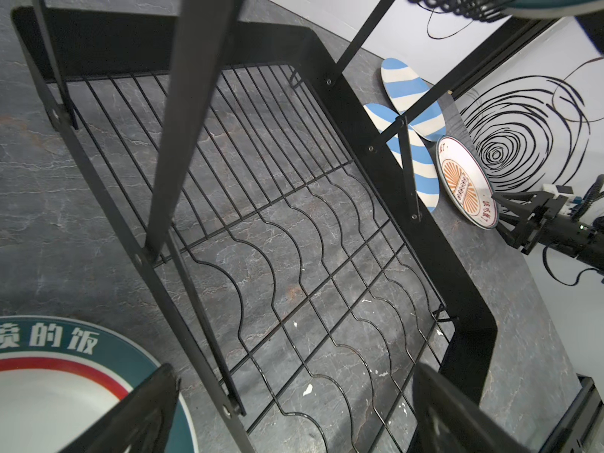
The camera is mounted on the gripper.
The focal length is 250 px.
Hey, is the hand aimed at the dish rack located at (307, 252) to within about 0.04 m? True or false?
false
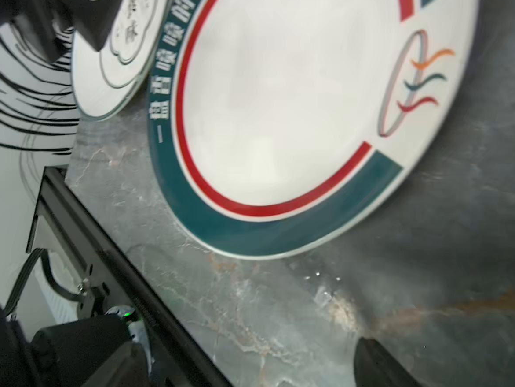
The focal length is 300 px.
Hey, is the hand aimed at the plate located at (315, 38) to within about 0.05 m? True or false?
false
